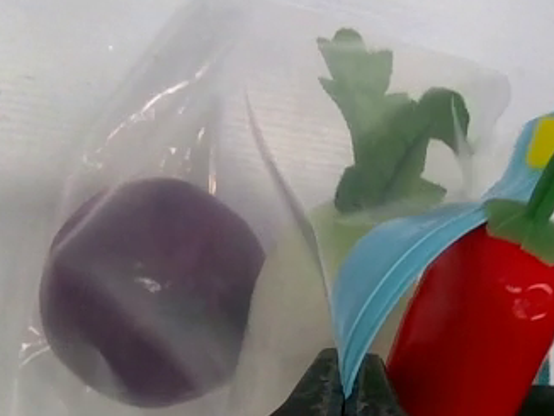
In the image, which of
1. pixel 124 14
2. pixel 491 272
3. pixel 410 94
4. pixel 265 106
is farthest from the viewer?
pixel 410 94

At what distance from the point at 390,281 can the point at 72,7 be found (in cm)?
18.0

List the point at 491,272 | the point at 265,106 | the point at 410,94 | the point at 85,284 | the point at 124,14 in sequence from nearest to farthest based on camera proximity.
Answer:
the point at 491,272 → the point at 85,284 → the point at 124,14 → the point at 265,106 → the point at 410,94

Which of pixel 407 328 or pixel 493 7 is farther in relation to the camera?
pixel 493 7

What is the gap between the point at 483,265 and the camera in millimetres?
127

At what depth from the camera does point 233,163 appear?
0.28m

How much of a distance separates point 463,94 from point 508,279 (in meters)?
0.21

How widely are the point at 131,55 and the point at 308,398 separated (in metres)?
0.19

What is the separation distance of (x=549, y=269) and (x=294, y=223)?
0.556 ft

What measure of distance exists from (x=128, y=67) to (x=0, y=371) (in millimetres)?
121

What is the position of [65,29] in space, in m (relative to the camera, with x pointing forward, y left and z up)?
(0.257, 0.073, 0.062)

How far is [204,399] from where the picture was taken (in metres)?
0.28

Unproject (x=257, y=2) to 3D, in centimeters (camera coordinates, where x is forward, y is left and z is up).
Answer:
(28.2, 0.7, 8.1)

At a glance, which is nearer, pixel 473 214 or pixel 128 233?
pixel 473 214

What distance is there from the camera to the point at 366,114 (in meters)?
0.30

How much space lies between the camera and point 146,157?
269mm

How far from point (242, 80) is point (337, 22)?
5.0 centimetres

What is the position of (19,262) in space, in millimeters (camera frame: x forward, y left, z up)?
(255, 92, -20)

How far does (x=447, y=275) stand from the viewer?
13.2cm

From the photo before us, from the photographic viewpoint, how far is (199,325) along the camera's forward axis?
0.839ft

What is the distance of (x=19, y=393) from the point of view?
0.26m

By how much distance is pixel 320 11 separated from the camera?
0.29 meters

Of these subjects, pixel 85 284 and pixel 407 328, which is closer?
pixel 407 328
